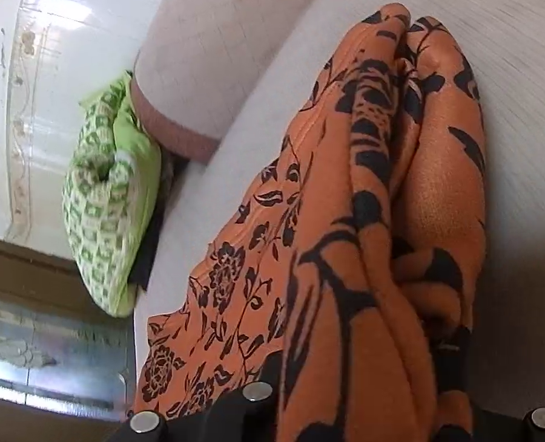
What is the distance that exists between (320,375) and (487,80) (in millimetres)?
178

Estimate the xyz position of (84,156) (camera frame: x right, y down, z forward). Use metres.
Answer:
(-0.384, -0.125, 0.678)

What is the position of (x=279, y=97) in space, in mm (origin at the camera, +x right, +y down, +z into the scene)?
(5, -150, 439)

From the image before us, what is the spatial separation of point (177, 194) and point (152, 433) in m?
0.762

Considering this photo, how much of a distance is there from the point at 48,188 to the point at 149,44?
80.4cm

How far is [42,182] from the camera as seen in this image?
43.27 inches

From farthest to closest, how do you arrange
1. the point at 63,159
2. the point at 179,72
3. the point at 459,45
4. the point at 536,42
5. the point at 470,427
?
the point at 63,159, the point at 179,72, the point at 459,45, the point at 536,42, the point at 470,427

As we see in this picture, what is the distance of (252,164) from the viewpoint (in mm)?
453

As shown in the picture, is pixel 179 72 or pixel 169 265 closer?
pixel 179 72

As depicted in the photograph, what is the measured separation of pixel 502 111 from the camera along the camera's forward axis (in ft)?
0.494

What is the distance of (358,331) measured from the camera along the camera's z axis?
63 mm

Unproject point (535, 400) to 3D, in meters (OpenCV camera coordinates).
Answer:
(0.097, 0.071, 0.104)

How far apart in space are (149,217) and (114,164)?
150 mm

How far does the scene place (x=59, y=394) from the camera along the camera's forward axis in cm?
103.7

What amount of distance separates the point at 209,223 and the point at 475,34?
44.3cm

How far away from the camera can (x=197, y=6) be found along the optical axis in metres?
0.497

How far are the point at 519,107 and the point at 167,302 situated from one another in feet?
2.132

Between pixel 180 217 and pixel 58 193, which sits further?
pixel 58 193

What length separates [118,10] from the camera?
27.33 inches

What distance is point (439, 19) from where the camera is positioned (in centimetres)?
20.6

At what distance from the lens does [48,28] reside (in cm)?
69.9

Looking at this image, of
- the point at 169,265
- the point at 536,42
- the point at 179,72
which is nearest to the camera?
the point at 536,42
